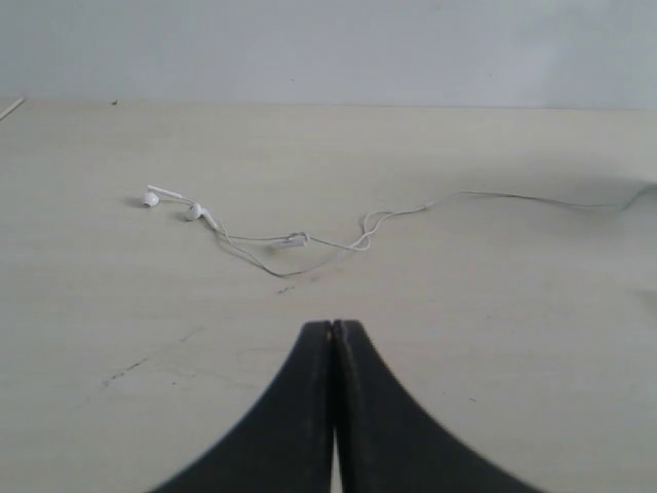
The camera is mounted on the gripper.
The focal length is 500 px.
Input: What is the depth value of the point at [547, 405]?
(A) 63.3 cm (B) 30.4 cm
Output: B
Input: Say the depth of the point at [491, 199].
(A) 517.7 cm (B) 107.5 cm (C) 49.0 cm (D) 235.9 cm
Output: C
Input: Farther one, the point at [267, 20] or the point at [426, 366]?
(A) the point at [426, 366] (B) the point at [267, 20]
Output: B
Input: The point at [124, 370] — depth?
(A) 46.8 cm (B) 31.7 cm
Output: B
